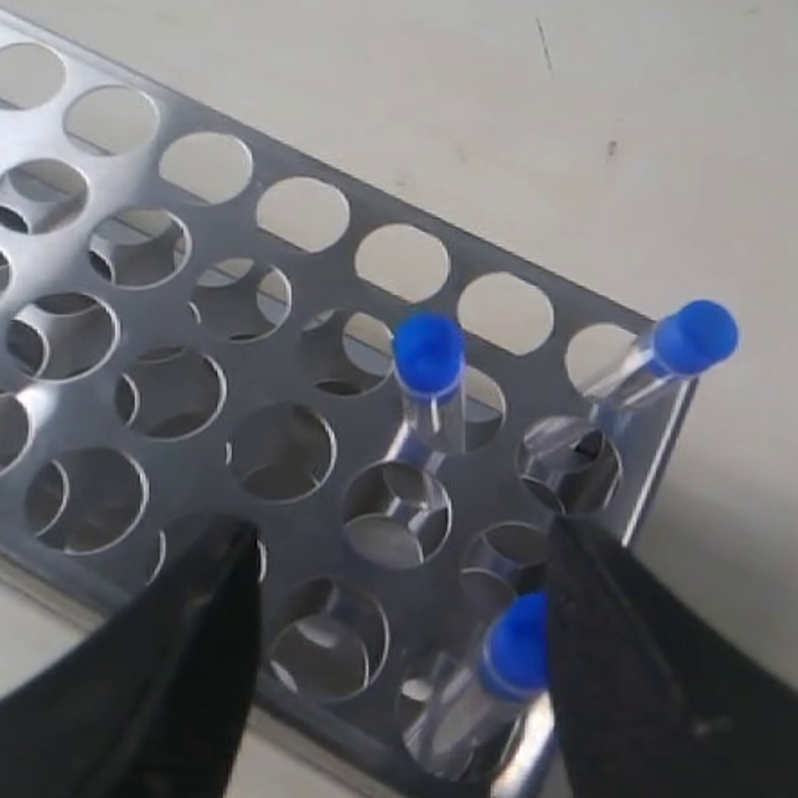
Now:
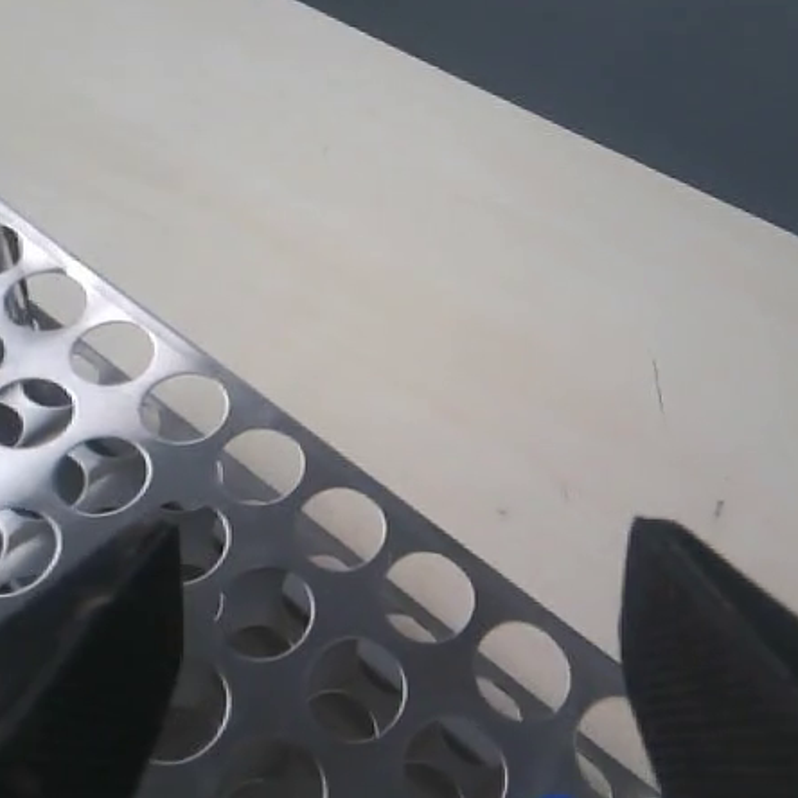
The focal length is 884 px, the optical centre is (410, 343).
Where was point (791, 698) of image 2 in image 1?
on the gripper
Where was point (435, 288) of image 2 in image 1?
out of view
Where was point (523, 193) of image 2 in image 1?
out of view
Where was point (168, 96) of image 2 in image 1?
out of view
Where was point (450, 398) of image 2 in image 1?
[334, 82]
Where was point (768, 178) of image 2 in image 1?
out of view
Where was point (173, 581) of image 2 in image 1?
on the gripper
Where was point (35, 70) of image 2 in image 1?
out of view
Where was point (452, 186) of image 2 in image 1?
out of view
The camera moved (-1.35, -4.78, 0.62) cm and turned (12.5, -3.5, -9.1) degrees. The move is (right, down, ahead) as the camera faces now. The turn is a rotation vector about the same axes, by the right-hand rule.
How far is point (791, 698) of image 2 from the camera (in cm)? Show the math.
In image 1: it moves with the camera, so can't triangulate
Depth ≈ 7.7 cm
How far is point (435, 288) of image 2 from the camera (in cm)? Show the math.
In image 1: out of view, so can't triangulate
Depth ≈ 38.8 cm
